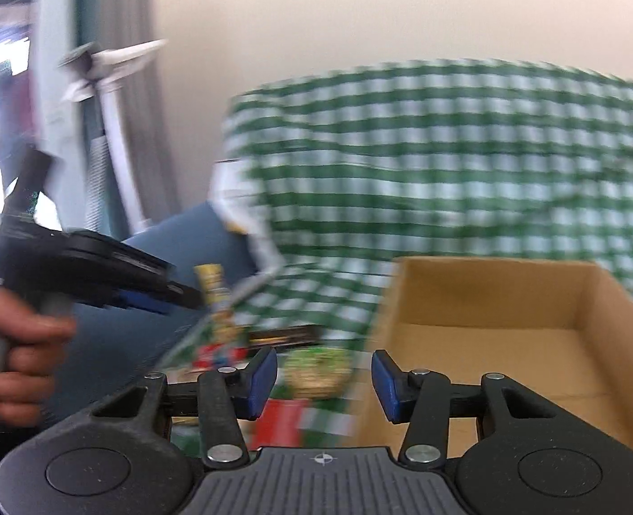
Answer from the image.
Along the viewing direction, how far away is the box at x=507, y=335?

The range from the camera to the box at x=507, y=335 is 0.393 meters.

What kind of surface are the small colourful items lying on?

A green and white checked cloth

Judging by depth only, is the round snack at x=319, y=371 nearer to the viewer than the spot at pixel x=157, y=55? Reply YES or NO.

YES

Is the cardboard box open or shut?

The cardboard box is open at the top.

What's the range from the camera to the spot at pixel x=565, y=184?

In this image, the depth of the spot at pixel x=565, y=184 is roughly 0.513 meters.

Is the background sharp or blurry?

Rather blurry

